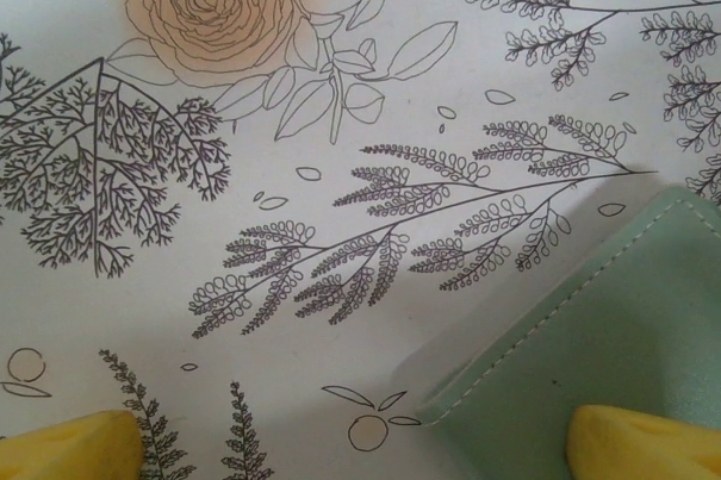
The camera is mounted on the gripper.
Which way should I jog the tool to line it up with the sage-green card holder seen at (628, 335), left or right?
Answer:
right
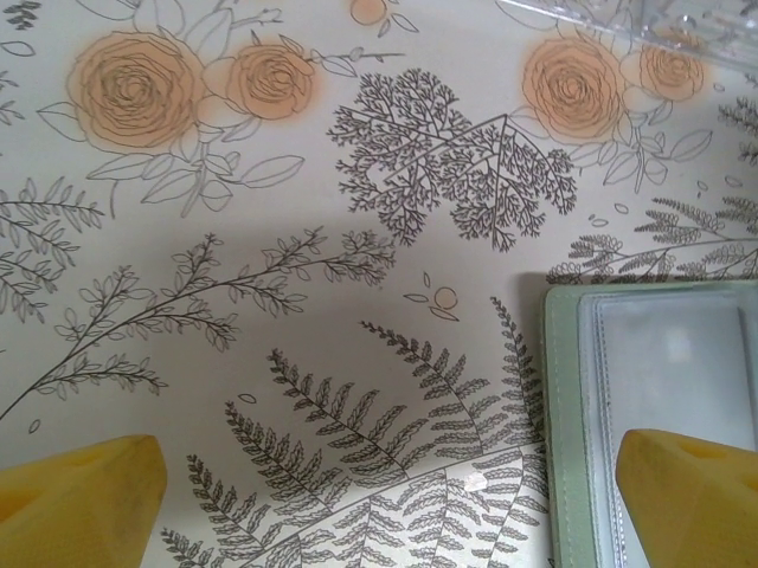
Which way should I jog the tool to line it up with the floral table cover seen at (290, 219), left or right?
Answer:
left
